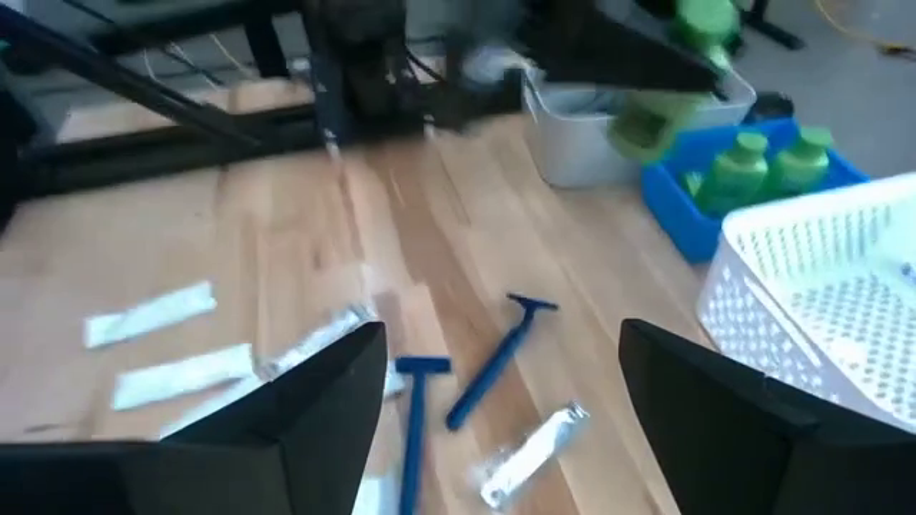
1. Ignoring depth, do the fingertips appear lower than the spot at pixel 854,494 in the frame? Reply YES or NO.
NO.
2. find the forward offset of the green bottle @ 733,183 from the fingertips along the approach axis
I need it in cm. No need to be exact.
About 24 centimeters.
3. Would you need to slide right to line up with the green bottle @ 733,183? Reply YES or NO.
YES
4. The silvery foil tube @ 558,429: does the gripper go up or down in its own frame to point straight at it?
Go down.
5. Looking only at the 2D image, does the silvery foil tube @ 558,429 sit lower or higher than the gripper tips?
The silvery foil tube @ 558,429 is lower in the 2D image.
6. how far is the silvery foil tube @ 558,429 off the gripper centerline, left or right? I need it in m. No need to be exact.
About 0.04 meters to the right.
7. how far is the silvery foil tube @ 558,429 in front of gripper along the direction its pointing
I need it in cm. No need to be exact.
13 centimeters from the fingertips.
